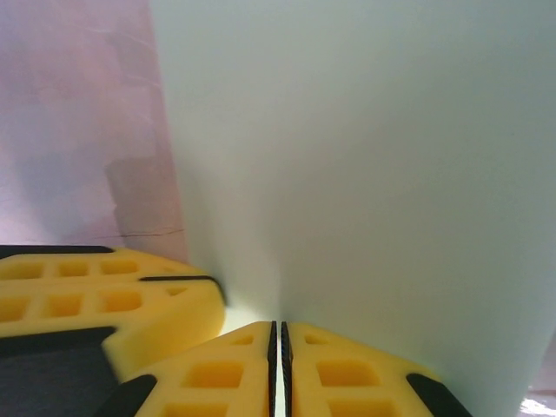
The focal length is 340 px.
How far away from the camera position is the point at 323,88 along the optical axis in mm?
69

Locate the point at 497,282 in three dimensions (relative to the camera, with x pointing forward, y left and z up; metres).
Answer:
(0.065, -0.043, -0.014)

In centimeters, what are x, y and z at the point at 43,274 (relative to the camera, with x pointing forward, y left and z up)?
(9.4, 6.4, -1.8)

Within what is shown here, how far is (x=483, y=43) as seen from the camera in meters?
0.055

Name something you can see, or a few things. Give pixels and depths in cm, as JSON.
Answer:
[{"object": "paper", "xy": [364, 156], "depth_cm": 7.0}]

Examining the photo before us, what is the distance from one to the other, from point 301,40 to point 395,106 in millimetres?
23

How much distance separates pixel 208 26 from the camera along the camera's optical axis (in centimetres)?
7.5

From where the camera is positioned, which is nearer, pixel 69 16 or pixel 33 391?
pixel 33 391

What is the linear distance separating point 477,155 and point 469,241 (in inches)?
0.65

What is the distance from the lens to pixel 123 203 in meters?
0.114

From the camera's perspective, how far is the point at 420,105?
6.3cm

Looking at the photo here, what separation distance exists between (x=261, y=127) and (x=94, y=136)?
0.199ft

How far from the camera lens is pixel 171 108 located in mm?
89

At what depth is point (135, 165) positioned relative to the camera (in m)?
0.104

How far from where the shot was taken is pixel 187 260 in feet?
0.365

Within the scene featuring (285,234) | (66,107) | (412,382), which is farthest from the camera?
(66,107)

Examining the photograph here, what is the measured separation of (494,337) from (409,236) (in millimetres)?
27

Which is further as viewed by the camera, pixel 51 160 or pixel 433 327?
pixel 51 160
